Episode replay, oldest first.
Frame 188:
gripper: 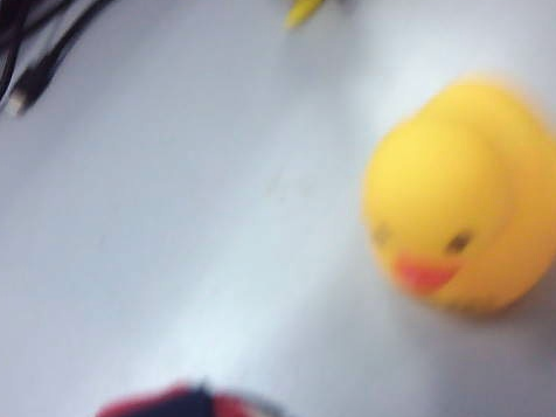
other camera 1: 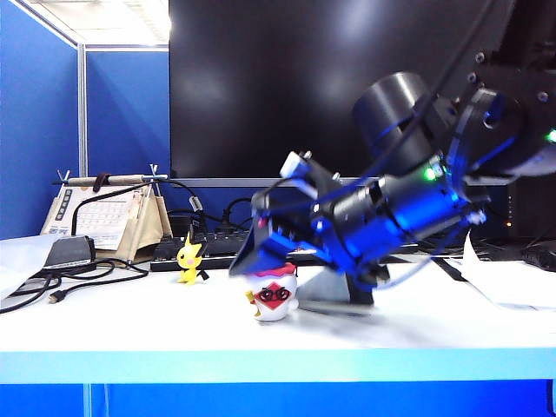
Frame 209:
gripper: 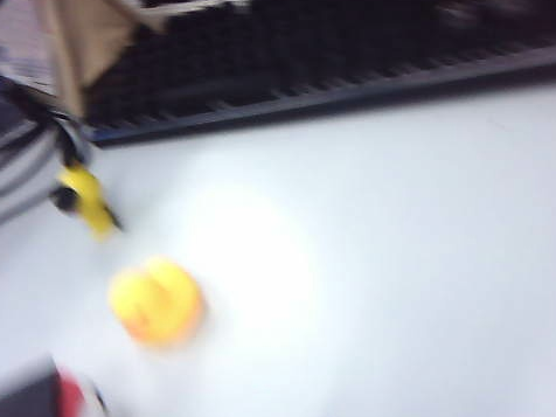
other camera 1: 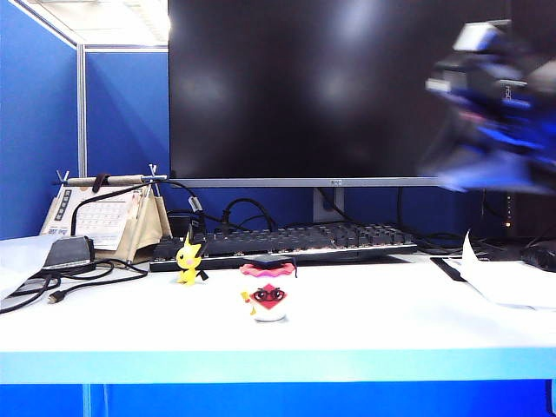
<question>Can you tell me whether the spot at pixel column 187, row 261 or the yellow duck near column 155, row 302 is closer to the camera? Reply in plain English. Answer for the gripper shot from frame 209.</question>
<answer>That's the yellow duck near column 155, row 302.</answer>
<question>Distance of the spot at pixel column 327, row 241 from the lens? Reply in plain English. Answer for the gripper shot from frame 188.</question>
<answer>Somewhere near 146 millimeters.</answer>
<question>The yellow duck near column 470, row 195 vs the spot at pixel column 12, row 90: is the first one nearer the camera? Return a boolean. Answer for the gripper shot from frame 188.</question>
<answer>True</answer>
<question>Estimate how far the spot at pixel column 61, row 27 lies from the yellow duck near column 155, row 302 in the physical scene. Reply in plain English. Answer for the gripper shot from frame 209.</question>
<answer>Roughly 306 millimeters in a straight line.</answer>
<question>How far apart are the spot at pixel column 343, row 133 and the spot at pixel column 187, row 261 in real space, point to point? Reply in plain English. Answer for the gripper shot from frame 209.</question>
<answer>Close to 138 millimeters.</answer>
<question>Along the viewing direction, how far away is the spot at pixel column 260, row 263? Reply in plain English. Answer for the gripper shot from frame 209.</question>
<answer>Somewhere near 314 millimeters.</answer>
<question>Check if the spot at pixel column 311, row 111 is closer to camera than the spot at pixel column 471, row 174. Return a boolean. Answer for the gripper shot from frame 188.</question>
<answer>False</answer>
